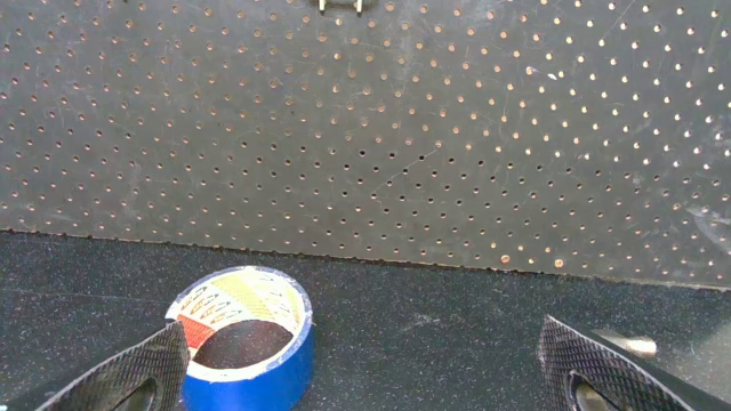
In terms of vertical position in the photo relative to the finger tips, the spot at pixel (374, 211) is further up.
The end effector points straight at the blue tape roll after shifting 5.4 cm to the left and 11.5 cm down.
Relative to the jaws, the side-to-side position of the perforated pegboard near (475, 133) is 8.9 cm to the right.
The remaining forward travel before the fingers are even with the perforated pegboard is 23.2 cm.
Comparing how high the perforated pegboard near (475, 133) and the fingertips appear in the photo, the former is higher.
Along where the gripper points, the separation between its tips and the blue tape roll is 6.2 cm.
